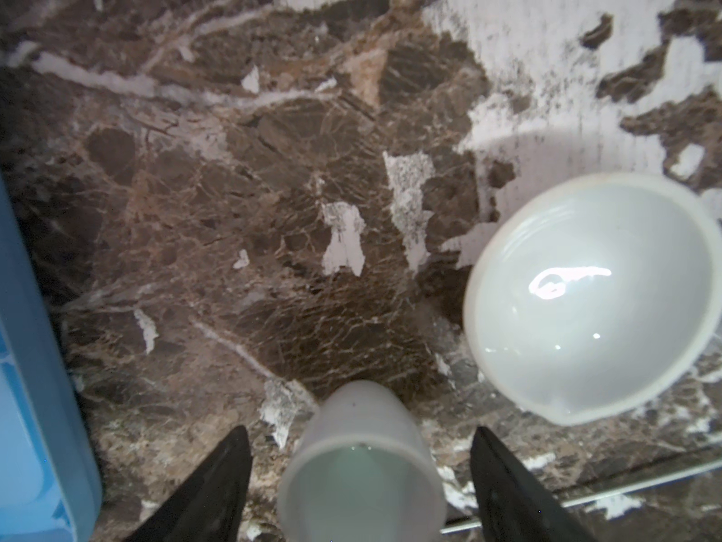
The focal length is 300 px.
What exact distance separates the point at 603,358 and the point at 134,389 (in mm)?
163

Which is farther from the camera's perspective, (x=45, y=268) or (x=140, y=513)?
(x=140, y=513)

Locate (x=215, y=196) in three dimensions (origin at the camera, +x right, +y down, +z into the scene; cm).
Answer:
(-4.8, -2.3, 9.9)

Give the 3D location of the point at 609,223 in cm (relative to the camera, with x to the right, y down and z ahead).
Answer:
(6.3, -1.1, 7.8)

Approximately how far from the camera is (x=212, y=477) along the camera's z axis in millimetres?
73

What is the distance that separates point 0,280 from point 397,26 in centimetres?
14.2

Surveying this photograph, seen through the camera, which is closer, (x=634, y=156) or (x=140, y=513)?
(x=634, y=156)

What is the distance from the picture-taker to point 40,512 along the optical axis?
0.429ft

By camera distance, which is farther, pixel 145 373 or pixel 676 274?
pixel 145 373

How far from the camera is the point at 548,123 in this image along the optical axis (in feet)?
0.300

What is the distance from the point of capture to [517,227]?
0.247ft

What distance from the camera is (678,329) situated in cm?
8.4

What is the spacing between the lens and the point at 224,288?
107mm

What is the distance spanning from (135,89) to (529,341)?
139mm

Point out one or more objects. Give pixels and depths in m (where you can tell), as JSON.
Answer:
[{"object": "white cup", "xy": [360, 464]}, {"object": "white shallow dish", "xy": [597, 301], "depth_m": 0.087}, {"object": "thin clear rod", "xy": [686, 473]}]

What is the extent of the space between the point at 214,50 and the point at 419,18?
6.1 centimetres

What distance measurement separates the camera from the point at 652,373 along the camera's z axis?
8.6 centimetres

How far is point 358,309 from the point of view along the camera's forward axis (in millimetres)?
107
